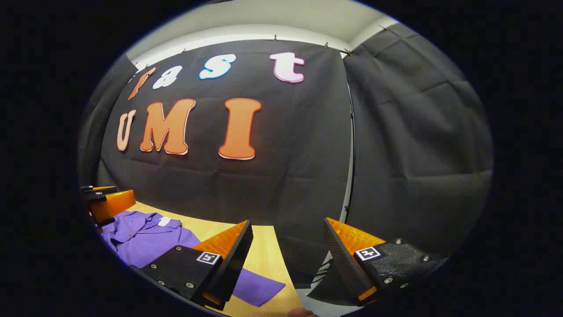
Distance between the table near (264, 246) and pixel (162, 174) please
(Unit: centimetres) It comes to 64.6 cm.
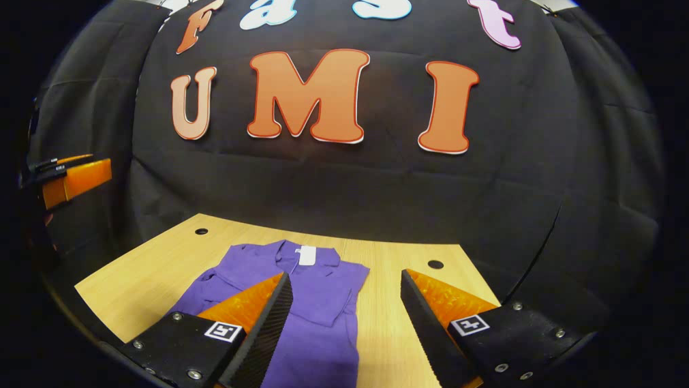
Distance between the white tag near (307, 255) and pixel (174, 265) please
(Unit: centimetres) It comes to 42.8 cm.
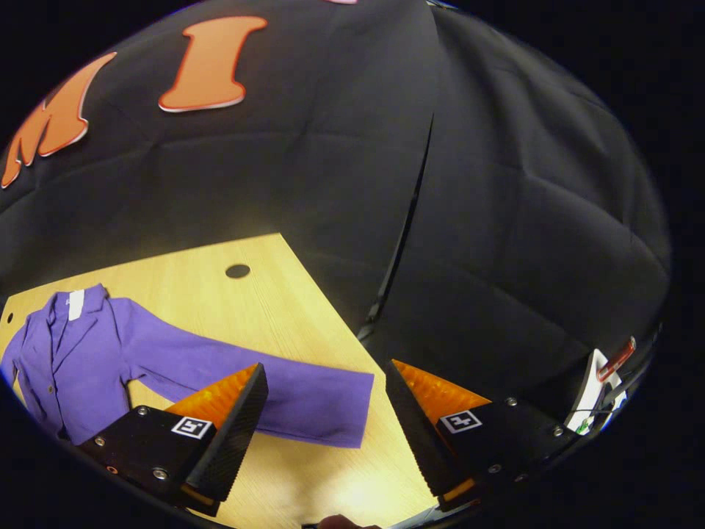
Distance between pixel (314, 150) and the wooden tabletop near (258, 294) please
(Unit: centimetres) It comes to 37.3 cm.
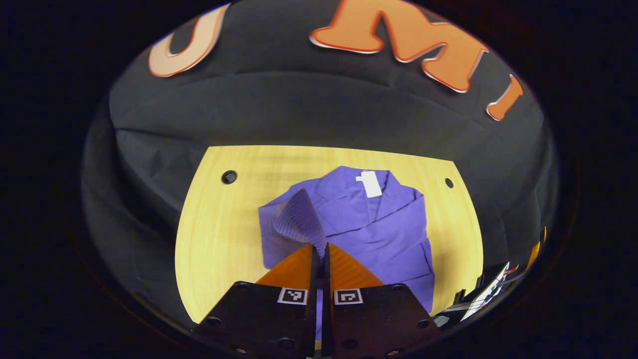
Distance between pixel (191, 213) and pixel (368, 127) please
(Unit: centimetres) It comes to 65.6 cm.
